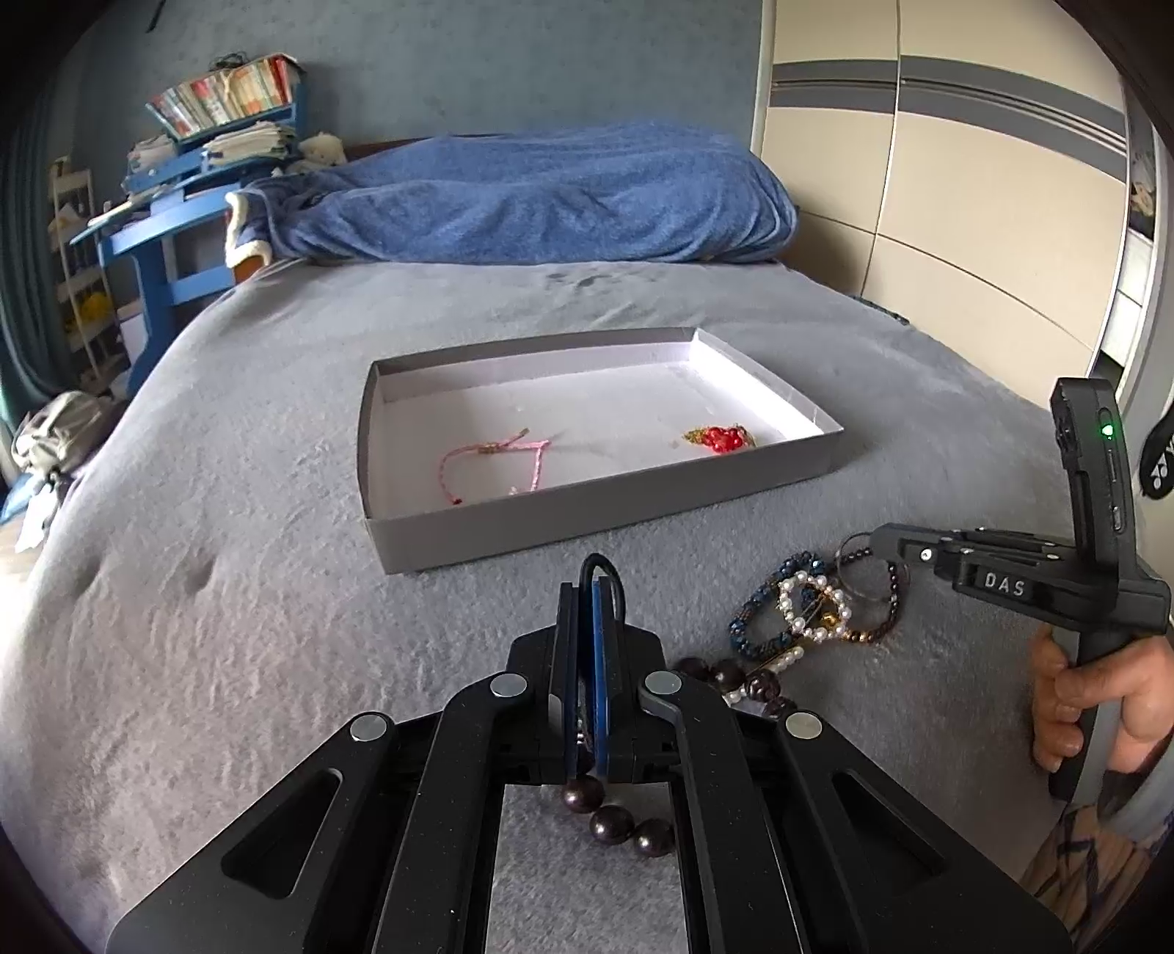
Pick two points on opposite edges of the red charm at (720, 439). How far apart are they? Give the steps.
Actual size ~ 4.2 cm
Opposite edges: (690, 442), (751, 437)
Size in the image = sqrt((751 - 690)**2 + (442 - 437)**2) = 61 px
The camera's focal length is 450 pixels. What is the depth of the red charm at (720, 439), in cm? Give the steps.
Depth = focal length * actual size / size in the image = 450 * 4.2 / 61 = 31.0 cm
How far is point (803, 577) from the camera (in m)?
0.208
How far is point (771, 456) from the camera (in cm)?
24.6
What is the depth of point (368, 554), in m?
0.208
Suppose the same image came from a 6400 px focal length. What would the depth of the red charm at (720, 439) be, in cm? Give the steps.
Depth = focal length * actual size / size in the image = 6400 * 4.2 / 61 = 440.7 cm
